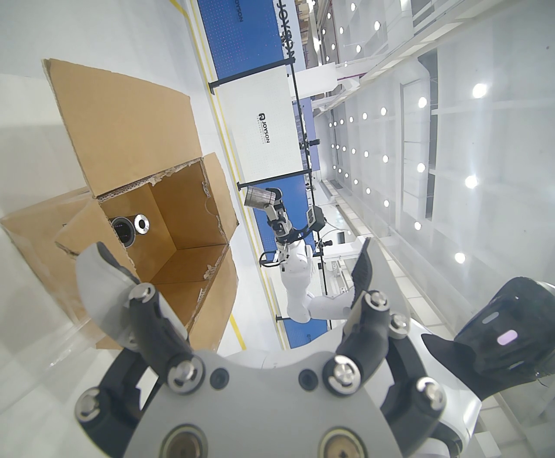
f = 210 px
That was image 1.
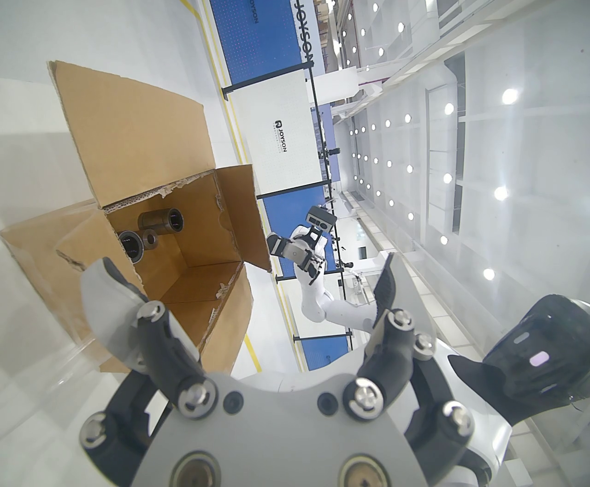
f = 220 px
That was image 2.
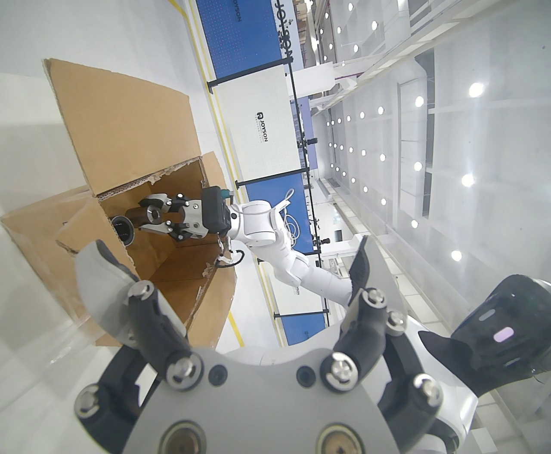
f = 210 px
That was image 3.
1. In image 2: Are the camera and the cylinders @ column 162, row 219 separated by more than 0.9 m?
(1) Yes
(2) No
2
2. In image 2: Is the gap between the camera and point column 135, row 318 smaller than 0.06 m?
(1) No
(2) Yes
1
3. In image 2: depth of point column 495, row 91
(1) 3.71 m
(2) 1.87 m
1
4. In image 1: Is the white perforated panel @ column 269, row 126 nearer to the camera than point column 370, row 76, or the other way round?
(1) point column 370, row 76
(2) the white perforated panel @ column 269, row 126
2
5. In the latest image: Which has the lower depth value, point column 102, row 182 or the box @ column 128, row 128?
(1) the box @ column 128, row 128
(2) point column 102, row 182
2
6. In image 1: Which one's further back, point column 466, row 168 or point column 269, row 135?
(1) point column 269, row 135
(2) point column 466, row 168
2
